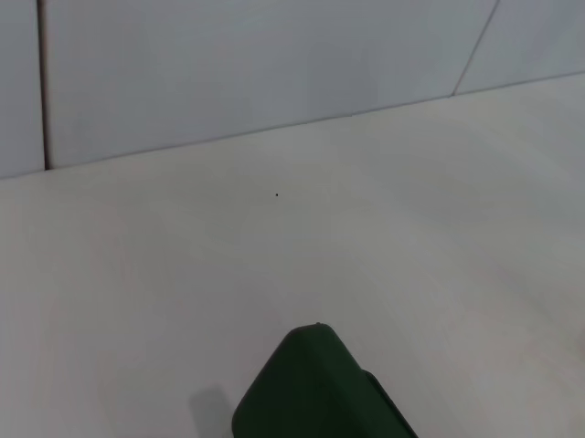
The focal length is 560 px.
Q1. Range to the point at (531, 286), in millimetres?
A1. Somewhere near 456 mm.

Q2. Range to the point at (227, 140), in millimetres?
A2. Somewhere near 512 mm.

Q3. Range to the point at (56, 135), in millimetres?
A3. Somewhere near 422 mm.

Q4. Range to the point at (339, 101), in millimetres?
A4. Somewhere near 547 mm.

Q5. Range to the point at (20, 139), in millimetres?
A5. Somewhere near 410 mm.

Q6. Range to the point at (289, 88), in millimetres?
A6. Somewhere near 498 mm.

